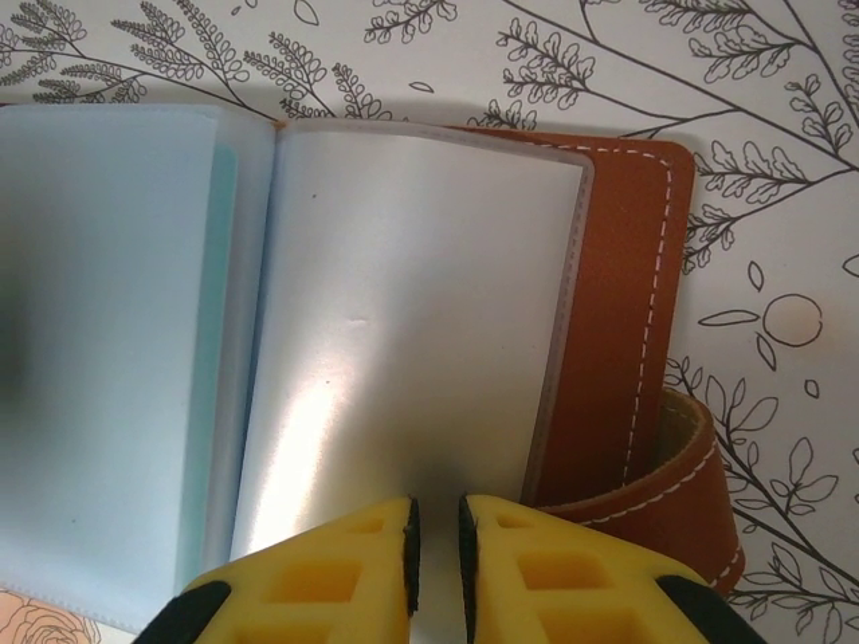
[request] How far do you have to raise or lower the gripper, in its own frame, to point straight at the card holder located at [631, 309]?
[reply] 3.7 centimeters up.
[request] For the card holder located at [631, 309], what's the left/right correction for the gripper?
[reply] 3.1 centimeters right.
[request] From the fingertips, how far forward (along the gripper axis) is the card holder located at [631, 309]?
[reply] Approx. 0.9 centimeters.
